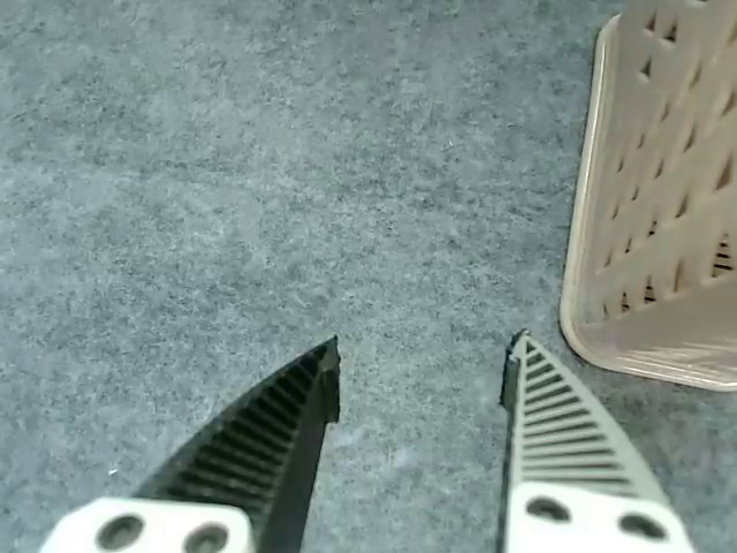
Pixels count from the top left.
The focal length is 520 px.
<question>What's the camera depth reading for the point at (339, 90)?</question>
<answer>0.218 m</answer>
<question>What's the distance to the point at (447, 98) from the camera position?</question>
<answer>0.212 m</answer>
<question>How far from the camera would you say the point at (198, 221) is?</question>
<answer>0.210 m</answer>
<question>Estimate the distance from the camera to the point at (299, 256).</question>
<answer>0.203 m</answer>
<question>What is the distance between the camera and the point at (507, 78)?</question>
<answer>0.212 m</answer>
